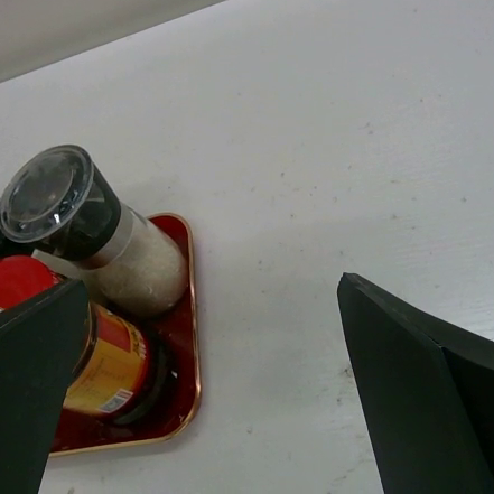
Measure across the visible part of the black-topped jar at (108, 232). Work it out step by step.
Real size ≈ 13.4 cm
Edges: (15, 175), (187, 281)
Size in pixels = √((187 - 15)² + (281 - 175)²) = 202 px
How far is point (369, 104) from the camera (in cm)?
35.9
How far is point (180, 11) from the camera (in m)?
0.550
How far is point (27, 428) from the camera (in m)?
0.104
